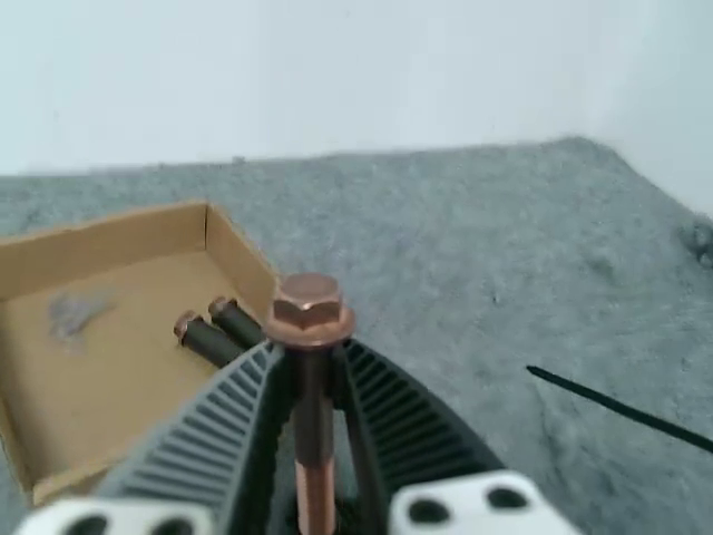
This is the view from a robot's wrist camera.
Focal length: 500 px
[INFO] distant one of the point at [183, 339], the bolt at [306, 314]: the point at [183, 339]
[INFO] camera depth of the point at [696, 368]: 35.2 cm
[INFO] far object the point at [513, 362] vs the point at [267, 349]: the point at [513, 362]
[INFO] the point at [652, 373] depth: 34.0 cm
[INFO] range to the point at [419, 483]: 7.6 cm
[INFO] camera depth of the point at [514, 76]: 55.7 cm
